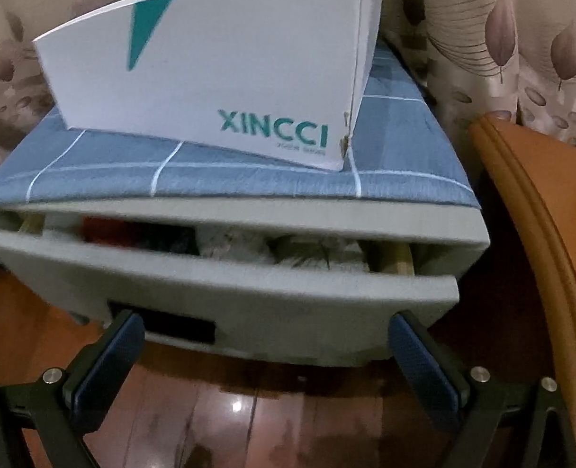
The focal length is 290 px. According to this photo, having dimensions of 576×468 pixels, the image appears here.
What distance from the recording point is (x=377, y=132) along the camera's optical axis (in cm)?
21.5

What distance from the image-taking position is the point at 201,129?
0.190 m

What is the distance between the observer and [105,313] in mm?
253

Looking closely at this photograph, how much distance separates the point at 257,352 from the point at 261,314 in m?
0.098

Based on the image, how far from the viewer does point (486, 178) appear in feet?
0.824

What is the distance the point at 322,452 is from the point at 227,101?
1.830 ft

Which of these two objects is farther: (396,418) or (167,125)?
(396,418)

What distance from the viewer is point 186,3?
0.113 metres

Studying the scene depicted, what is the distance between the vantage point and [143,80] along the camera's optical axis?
16.7cm

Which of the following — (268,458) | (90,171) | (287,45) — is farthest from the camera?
(268,458)

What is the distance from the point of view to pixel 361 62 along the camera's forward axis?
13.3 centimetres

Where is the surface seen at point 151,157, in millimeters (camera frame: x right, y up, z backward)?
(-98, 55, -189)

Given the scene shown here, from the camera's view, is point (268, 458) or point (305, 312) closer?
point (305, 312)

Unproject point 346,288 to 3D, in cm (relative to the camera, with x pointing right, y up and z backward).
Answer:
(3.4, -3.2, -16.6)

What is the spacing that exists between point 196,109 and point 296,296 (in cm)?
13.7

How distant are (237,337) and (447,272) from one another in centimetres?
18.2

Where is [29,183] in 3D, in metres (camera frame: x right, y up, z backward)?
(-0.223, 0.043, -0.175)

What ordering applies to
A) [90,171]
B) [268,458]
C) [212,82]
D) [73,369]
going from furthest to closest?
[268,458] → [90,171] → [212,82] → [73,369]

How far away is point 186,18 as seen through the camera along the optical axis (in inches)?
4.79

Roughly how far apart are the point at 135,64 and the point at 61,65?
104 millimetres

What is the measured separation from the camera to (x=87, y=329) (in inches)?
21.37

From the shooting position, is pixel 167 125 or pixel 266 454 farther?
pixel 266 454

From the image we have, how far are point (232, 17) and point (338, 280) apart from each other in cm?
15.7
